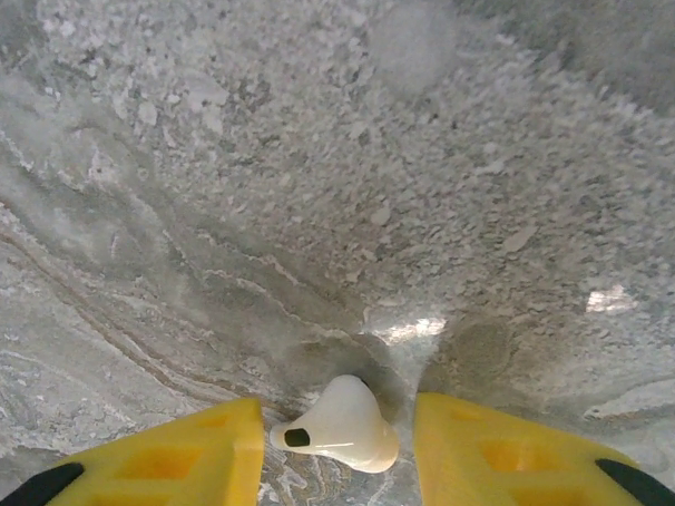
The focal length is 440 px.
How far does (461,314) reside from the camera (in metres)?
0.08

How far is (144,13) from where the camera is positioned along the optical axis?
0.07 metres

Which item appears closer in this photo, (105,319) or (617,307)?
(617,307)

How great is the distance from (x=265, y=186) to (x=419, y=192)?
1.07 inches

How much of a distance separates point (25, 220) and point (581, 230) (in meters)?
0.11

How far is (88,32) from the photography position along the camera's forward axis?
0.240ft

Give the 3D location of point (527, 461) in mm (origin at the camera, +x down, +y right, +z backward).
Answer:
(35, 32, -72)

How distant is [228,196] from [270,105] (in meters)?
0.02

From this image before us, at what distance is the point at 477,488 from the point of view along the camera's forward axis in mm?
57

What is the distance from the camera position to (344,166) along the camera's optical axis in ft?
0.24

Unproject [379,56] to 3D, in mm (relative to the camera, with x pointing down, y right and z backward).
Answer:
(-29, 6, -64)

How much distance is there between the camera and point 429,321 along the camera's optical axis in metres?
0.08

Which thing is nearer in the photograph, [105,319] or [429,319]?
[429,319]

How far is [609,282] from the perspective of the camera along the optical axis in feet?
0.23

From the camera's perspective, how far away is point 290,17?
0.211 ft

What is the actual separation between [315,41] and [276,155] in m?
0.02

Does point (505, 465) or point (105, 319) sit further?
point (105, 319)

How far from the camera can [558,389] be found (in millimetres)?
82

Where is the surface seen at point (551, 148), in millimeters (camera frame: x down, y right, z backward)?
(-15, 31, -64)

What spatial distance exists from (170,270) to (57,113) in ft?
0.12
